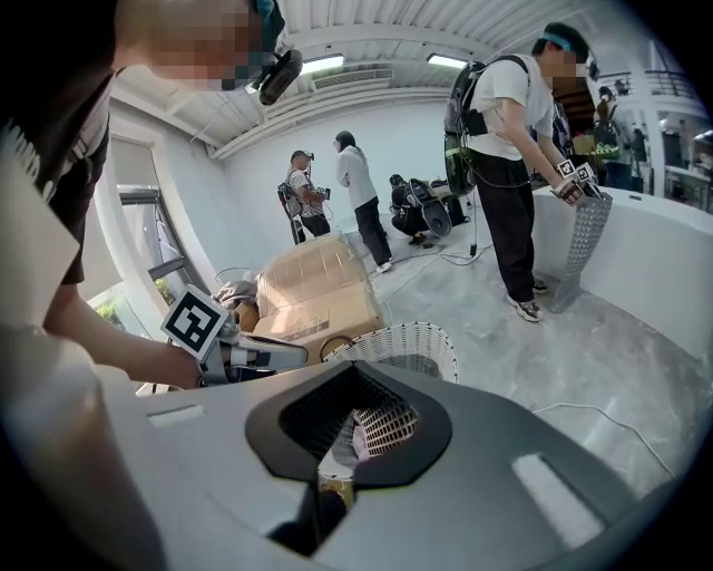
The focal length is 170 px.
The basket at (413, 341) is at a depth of 0.5m.
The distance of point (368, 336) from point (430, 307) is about 0.8m.
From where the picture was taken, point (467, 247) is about 1.6m away.
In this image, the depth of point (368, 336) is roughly 0.5m.
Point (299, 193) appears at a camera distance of 1.7m.
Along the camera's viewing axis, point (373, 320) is 0.5m out.
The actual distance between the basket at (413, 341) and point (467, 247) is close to 1.6m.
